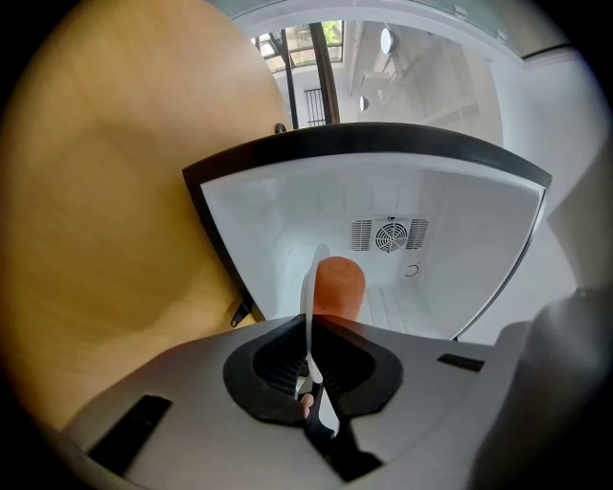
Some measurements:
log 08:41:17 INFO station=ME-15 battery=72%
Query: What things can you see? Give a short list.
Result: Gripper, orange object, white container, fan vent, wooden surface, windows
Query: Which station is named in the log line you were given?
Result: The station in the log line is ME-15.
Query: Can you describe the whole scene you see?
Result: My gripper is pointed toward an open white container with a dark rim, with a rounded orange object by my fingertips. A round fan vent with slotted grilles is set into the container's inner wall. A light wooden surface is on the left, and windows and round lights show in the background.
Query: Depth check: is the round fan vent at (385,235) in front of the spot at (420,197) from the camera's point of view? Write 1 for yes and 0 for no.
Result: 0
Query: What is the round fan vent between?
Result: Two slotted grilles
